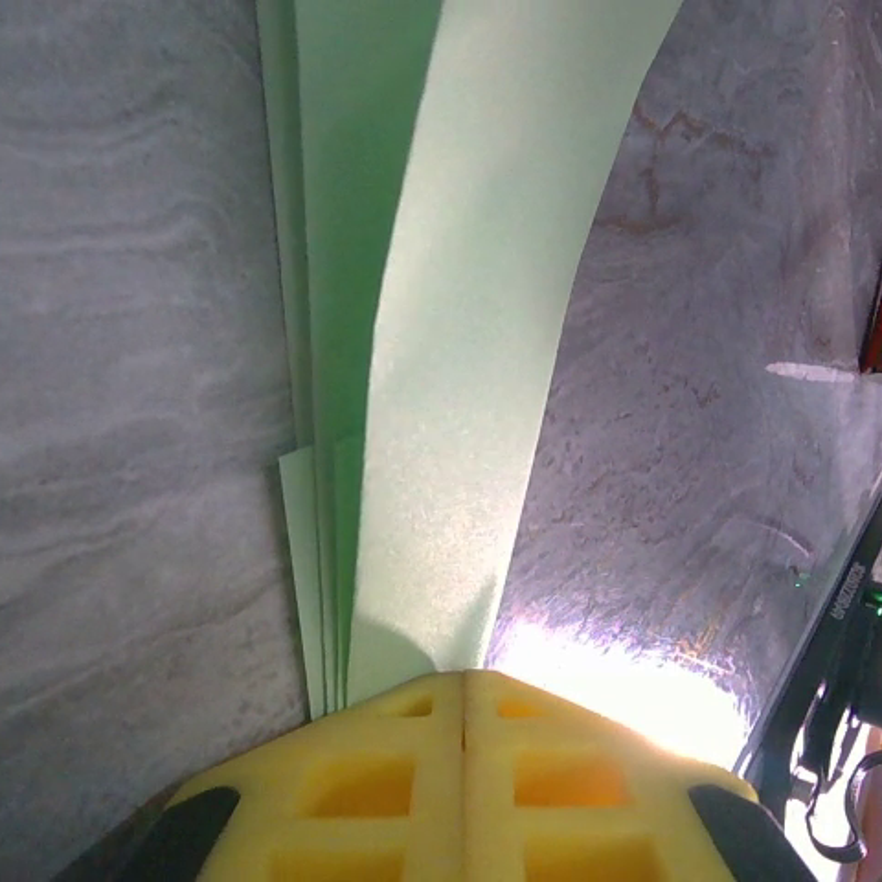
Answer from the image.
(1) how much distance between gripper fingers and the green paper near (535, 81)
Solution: roughly 7.8 cm
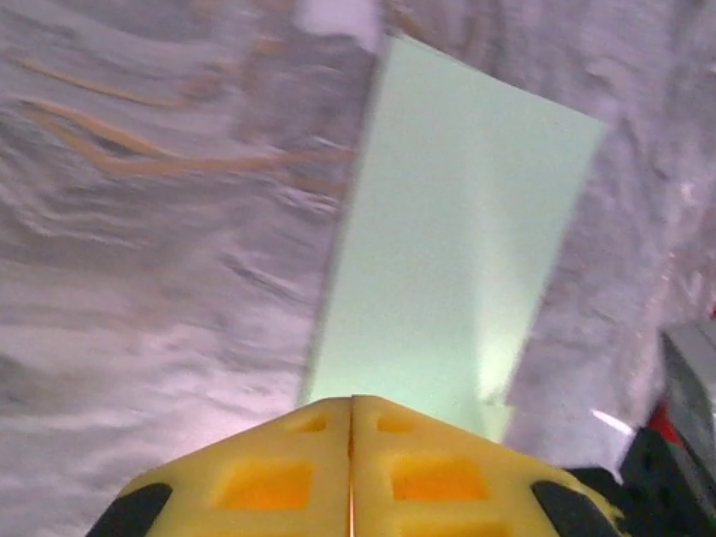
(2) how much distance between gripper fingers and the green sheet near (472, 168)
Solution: roughly 8.4 cm
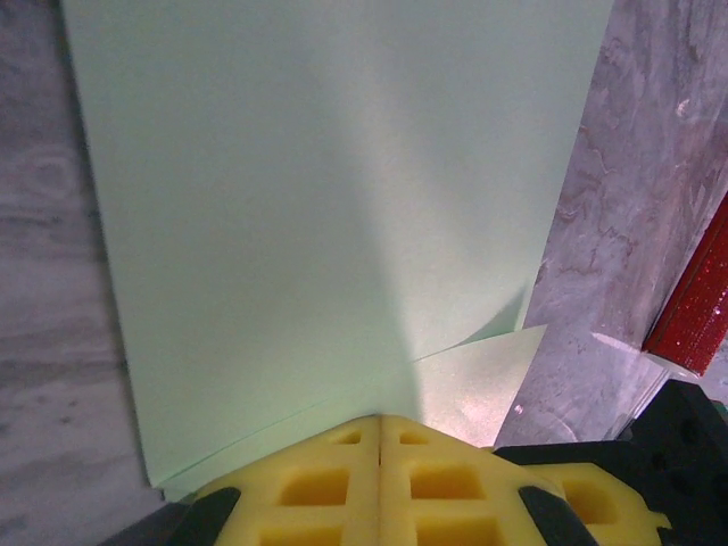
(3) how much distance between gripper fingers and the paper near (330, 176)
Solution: roughly 5.8 cm
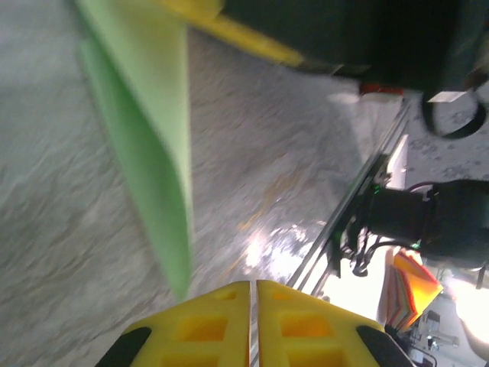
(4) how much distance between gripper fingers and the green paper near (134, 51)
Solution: roughly 8.9 cm
